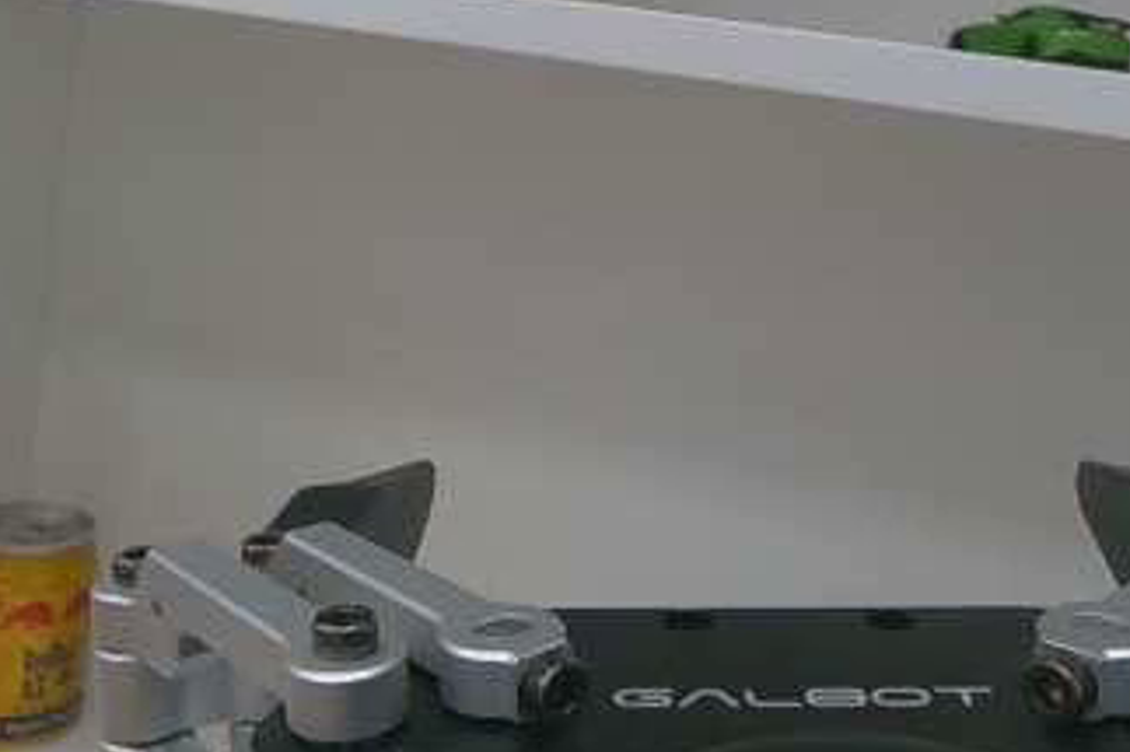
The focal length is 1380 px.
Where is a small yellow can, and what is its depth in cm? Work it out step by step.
Pixel: (33, 547)
Endpoints: (18, 740), (40, 503)
Span in the image = sqrt((40 - 18)^2 + (740 - 503)^2) = 238 px
True span: about 9.9 cm
Depth = focal length * true span / span in the image = 1380 * 9.9 / 238 = 57.4 cm
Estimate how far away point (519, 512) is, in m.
0.682
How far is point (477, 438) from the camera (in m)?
0.685
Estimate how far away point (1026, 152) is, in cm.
61.8
